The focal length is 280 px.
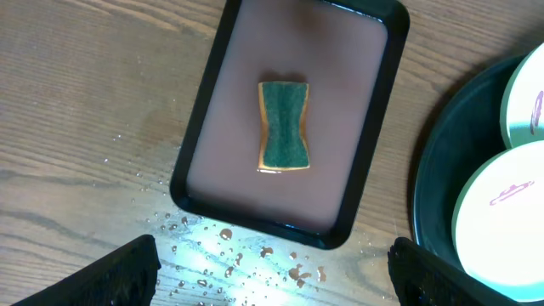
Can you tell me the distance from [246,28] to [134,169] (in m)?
0.200

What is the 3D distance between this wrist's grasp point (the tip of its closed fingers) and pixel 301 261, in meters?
0.242

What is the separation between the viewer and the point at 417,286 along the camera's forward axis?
7.8 centimetres

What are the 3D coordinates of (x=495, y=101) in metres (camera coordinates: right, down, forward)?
(0.266, -0.063, 0.330)

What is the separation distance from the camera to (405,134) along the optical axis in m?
0.328

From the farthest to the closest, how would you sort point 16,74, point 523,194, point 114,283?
point 523,194 > point 16,74 > point 114,283

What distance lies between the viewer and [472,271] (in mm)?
311

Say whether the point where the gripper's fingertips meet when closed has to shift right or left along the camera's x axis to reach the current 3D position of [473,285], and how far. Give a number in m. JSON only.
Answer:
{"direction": "right", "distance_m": 0.046}

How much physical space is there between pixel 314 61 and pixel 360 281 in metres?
0.262

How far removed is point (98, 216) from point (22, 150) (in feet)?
0.349

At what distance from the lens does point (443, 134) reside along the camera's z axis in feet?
1.067

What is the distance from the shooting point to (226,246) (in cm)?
31.1

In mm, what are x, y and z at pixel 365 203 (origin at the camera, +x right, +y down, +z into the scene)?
(106, 59, 324)

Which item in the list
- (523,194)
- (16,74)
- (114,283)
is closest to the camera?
(114,283)

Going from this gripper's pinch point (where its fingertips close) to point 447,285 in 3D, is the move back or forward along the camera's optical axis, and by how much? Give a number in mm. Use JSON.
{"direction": "back", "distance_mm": 30}

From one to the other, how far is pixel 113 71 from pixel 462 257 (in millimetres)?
440

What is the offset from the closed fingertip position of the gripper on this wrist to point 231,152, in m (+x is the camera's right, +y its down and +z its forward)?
(-0.046, -0.035, 0.212)

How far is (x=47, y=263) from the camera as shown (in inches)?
11.63

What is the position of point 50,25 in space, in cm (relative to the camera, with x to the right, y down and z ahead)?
(-24.2, -13.8, 29.5)

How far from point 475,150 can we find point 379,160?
0.119m

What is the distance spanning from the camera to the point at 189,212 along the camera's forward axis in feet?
0.983

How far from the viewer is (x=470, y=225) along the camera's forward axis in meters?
0.311

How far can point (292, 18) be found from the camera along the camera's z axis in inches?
12.33

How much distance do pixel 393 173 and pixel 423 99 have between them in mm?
97

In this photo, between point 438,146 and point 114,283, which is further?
point 438,146

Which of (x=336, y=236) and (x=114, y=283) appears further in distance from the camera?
(x=336, y=236)
